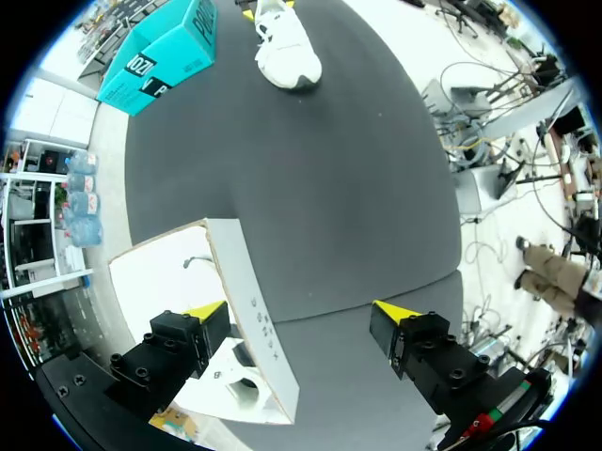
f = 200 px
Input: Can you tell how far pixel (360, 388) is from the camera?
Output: 0.32 metres
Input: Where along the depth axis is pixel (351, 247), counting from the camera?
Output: 0.31 metres
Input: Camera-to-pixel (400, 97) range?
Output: 0.28 metres
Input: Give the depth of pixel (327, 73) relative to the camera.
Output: 0.29 metres
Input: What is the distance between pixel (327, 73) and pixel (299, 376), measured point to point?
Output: 0.60 metres
